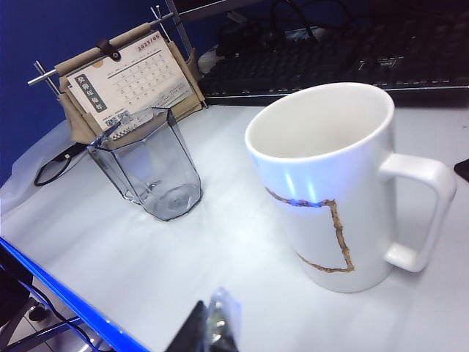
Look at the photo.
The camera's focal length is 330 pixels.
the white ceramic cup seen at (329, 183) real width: 85 millimetres
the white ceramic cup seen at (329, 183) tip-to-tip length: 123 millimetres
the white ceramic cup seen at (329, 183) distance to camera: 167 millimetres
